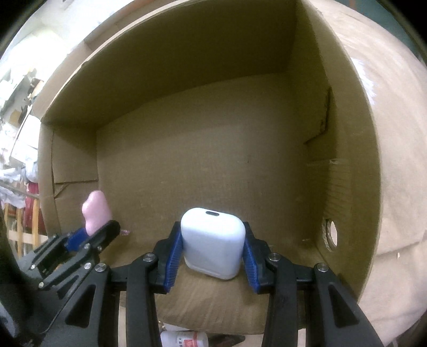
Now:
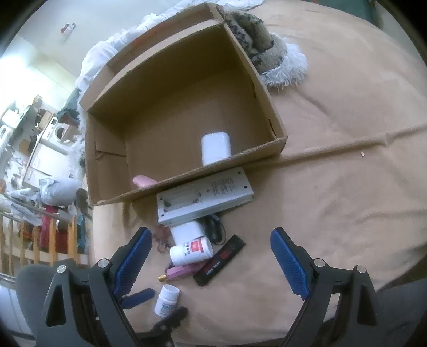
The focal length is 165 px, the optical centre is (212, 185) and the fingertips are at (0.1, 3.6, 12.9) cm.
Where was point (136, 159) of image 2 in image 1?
[109, 187]
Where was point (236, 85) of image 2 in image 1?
[280, 107]
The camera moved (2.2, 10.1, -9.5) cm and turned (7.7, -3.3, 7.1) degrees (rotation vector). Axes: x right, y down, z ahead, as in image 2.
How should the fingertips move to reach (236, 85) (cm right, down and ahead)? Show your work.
Match in image 1: (280, 107)
Lens distortion: large, but it mostly cancels out here
Without the rotation = (280, 107) rotated by (-7.7, 3.3, -7.1) degrees = (279, 123)
Disparity in x = 279 - 236 = 43 px
Pixels from centre = 279 - 212 = 67 px
Depth = (focal length * move right - pixels from centre * move ahead) / disparity = (165 * 2.2 - 67 * (-9.5)) / 43 = (363 - (-636.5)) / 43 = 999.5 / 43 = 23.2 cm
Right of the camera: about 3.9 cm
Down from the camera: about -16.3 cm
From the fingertips = (right, down, depth) - fingertips = (3.9, -16.3, 23.2) - (0.1, 3.6, 12.9) = (3.8, -19.9, 10.3) cm
Is that point where the fingertips would close? no
